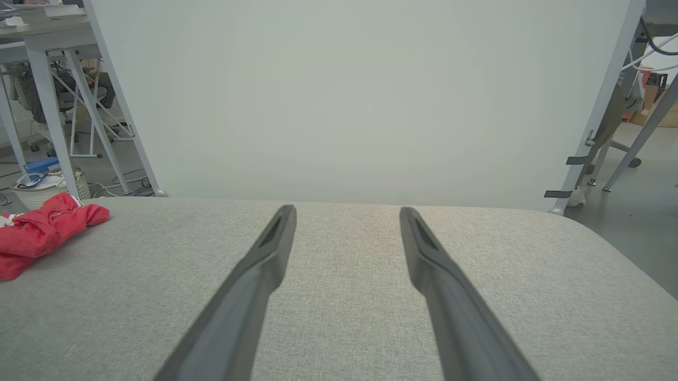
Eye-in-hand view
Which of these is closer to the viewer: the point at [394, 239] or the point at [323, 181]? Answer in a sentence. Comparing how far the point at [394, 239] and the point at [323, 181] are from the camera, the nearer is the point at [394, 239].
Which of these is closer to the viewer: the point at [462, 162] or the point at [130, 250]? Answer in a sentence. Comparing how far the point at [462, 162] and the point at [130, 250] are from the camera, the nearer is the point at [130, 250].
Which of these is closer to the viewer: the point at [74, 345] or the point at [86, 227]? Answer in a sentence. Comparing how far the point at [74, 345] and the point at [86, 227] are from the camera, the nearer is the point at [74, 345].
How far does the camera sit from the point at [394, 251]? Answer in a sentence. Looking through the camera, the point at [394, 251] is about 35.5 cm away.
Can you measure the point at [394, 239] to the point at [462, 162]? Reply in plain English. Straight-line distance, the point at [394, 239] to the point at [462, 162]: 38.5 cm.
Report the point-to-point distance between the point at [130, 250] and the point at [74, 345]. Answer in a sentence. The straight-line distance between the point at [130, 250] and the point at [74, 345] is 14.7 cm.
